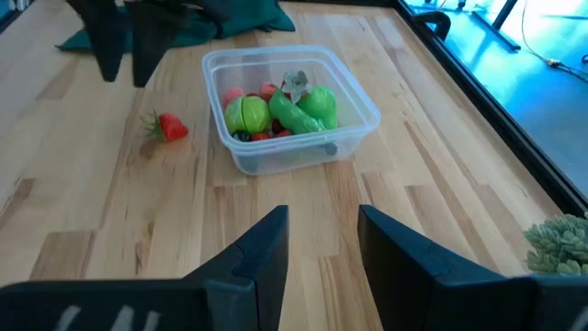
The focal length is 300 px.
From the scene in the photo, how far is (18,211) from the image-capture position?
268mm

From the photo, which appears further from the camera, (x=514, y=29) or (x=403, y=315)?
(x=514, y=29)

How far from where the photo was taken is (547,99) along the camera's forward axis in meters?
2.150

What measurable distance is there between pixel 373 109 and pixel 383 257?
10.50 inches

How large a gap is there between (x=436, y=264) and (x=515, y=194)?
0.370 meters

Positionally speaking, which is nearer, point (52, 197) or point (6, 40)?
point (52, 197)

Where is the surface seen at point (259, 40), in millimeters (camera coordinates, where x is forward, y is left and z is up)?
(524, 71, 222)

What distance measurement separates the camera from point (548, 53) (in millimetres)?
2591

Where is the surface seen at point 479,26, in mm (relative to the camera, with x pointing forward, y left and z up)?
(2881, -1750, 1370)

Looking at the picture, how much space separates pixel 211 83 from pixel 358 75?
24.8cm

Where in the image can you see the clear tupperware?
(289,109)

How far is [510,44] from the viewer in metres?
2.637

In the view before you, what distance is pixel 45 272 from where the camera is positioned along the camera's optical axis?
0.238 meters

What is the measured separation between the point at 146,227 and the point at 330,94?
0.250 meters

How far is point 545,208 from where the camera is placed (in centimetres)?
34.4

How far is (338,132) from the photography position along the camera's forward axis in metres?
0.303

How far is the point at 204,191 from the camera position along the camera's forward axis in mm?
306

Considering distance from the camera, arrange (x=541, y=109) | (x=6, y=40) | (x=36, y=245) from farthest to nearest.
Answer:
1. (x=541, y=109)
2. (x=6, y=40)
3. (x=36, y=245)
